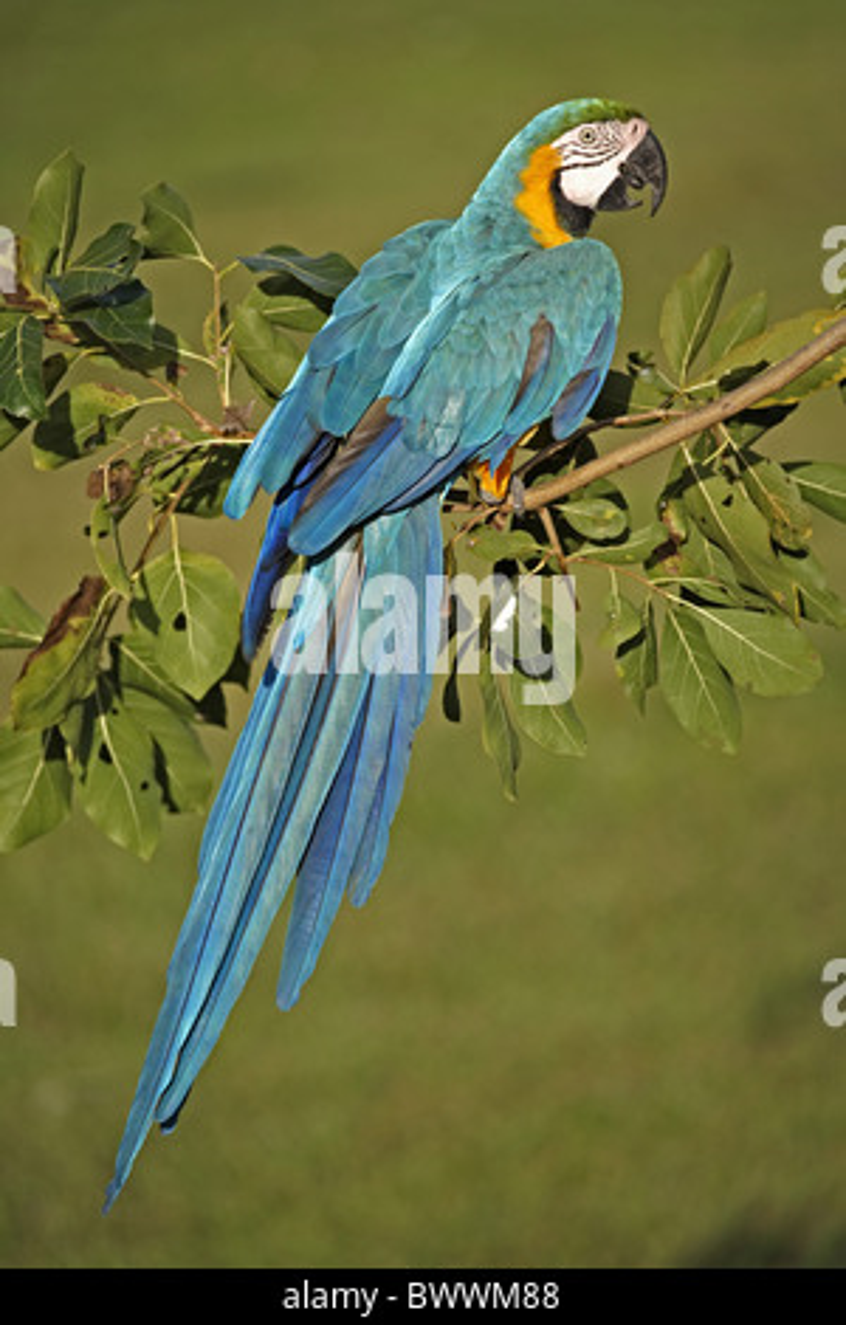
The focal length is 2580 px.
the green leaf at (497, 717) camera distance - 170 cm
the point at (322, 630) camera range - 169 cm
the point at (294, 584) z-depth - 174 cm
